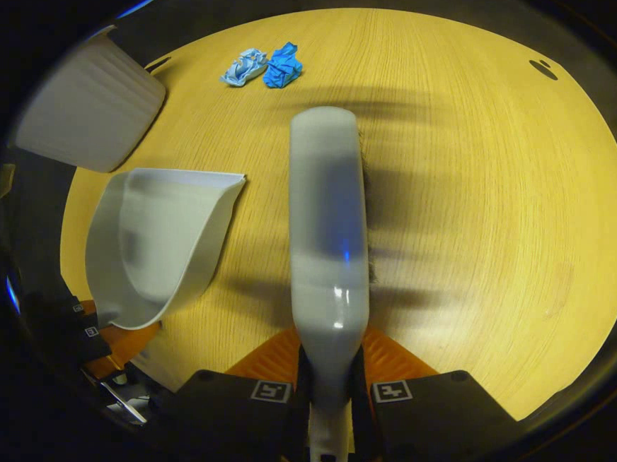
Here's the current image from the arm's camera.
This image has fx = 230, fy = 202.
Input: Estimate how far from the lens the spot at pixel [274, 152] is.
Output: ~179 millimeters
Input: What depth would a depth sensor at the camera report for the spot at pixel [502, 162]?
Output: ~124 millimeters
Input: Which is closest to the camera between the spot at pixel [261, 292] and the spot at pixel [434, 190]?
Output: the spot at pixel [434, 190]
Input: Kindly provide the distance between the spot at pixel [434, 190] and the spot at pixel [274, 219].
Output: ~124 millimeters
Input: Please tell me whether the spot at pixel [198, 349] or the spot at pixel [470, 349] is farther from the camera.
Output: the spot at pixel [198, 349]
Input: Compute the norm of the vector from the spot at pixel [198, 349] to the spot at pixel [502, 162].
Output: ~354 millimeters
